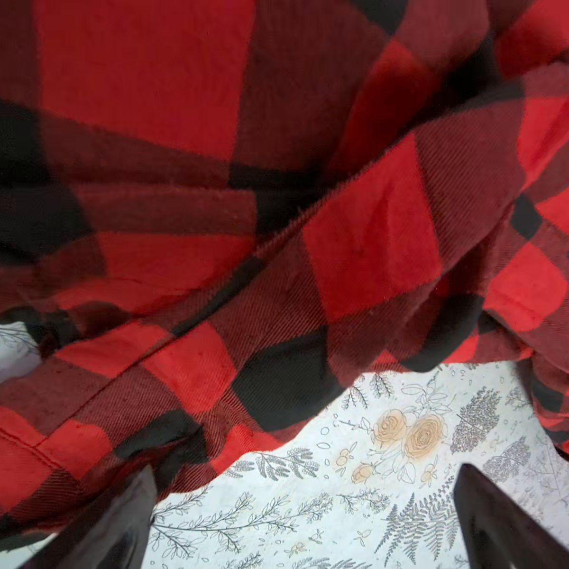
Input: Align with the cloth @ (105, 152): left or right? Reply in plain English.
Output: Left for the cloth.
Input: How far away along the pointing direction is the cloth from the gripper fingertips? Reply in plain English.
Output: Approx. 3.3cm.
